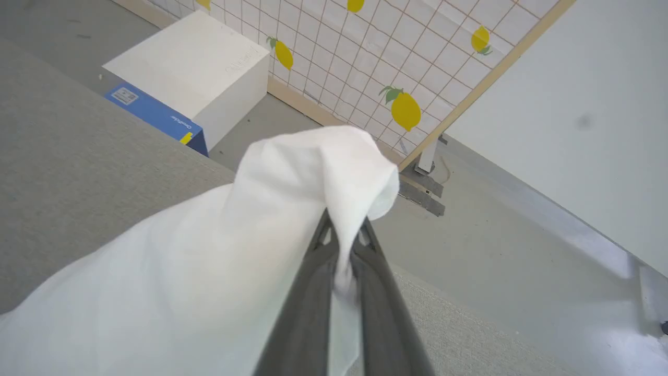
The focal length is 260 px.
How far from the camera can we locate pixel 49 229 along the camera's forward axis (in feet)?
0.607

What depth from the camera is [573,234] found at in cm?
95.6

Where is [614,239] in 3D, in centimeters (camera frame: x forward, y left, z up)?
(86.2, -98.8, -18.5)

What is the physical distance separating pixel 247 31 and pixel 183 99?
261 mm

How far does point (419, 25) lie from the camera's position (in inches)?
18.75

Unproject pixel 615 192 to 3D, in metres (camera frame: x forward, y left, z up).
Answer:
(0.734, -0.843, -0.016)

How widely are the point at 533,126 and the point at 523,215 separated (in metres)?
0.374

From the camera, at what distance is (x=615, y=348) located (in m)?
0.784

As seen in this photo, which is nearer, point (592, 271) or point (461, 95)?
point (461, 95)

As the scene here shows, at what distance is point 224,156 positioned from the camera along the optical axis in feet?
2.197

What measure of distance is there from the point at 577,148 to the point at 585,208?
269 millimetres

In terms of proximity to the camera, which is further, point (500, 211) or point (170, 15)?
point (500, 211)

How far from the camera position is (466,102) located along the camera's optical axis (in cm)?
54.9

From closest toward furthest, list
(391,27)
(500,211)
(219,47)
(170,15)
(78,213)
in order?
(78,213), (391,27), (219,47), (170,15), (500,211)

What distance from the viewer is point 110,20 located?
751 millimetres

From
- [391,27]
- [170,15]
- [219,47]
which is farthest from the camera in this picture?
[170,15]

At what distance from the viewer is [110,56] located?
2.285 feet

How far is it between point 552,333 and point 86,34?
64.19 inches

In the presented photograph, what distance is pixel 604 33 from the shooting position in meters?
0.490

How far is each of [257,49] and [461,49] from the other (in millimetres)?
479

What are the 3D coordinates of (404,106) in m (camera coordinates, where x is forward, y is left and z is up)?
(0.619, -0.170, 0.193)

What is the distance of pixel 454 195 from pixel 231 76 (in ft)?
2.452
